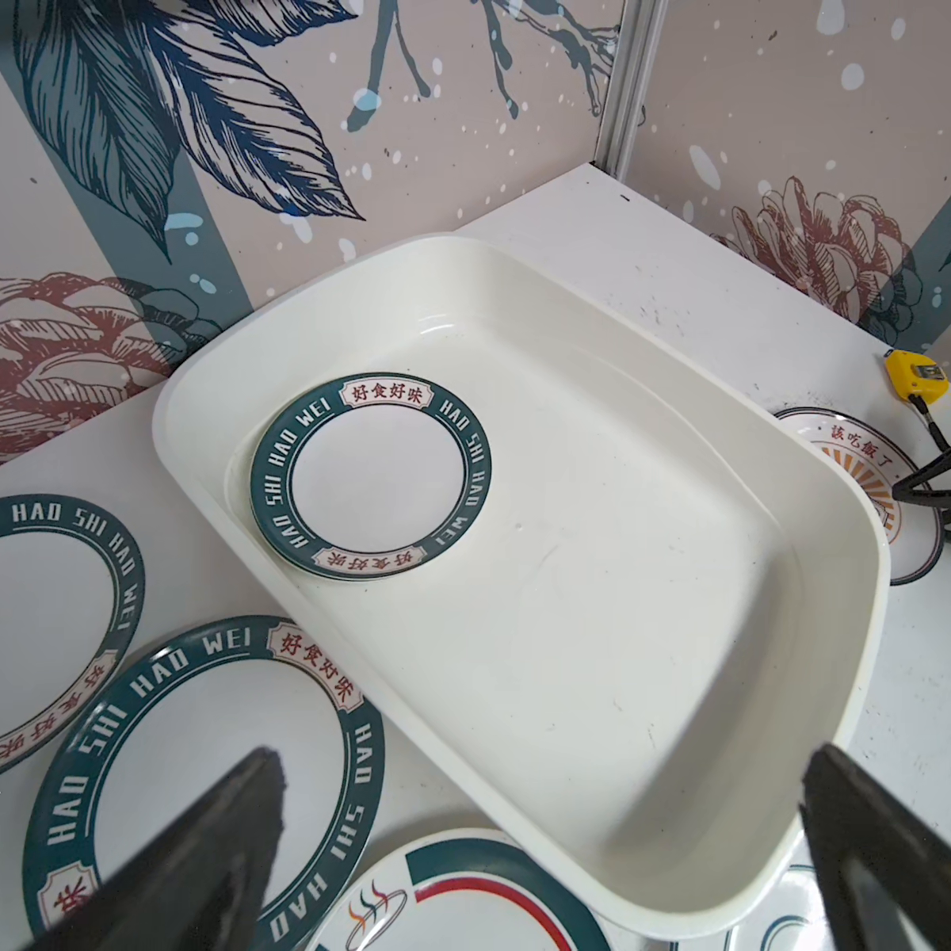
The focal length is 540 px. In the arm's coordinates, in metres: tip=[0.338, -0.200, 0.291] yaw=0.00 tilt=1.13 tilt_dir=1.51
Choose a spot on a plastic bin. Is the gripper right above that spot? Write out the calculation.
Plastic bin: pixel (609, 657)
Going straight down, the gripper lands at: (484, 864)
Offset right in the image ≈ 0.084 m
Offset up in the image ≈ 0.115 m
Image right, in the arm's axes = (cos(yaw), sin(yaw)) = (cos(0.00), sin(0.00)) = (1.000, 0.000)
Image up, in the arm's axes = (-sin(yaw), cos(yaw)) = (0.000, 1.000)
Move = offset right × image right + offset up × image up = 0.084 × (1.000, 0.000) + 0.115 × (0.000, 1.000) = (0.084, 0.115) m
Goal = tip + move = (0.338, -0.200) + (0.084, 0.115) = (0.422, -0.085) m
Length of the move = √(0.084² + 0.115²) = 0.142 m
Lined up (within 0.02 m)? 0.142 ≥ 0.02, so no
